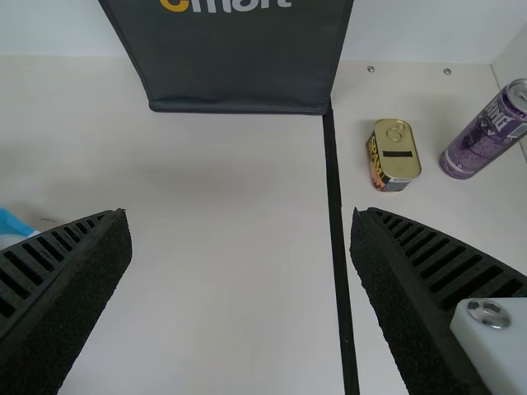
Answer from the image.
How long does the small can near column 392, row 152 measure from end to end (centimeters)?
10.9 centimeters.

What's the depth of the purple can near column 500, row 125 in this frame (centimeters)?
38.9 centimeters.

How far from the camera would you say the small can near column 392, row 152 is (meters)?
0.461 meters.

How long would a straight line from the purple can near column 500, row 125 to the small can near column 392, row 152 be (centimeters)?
12.9 centimeters.

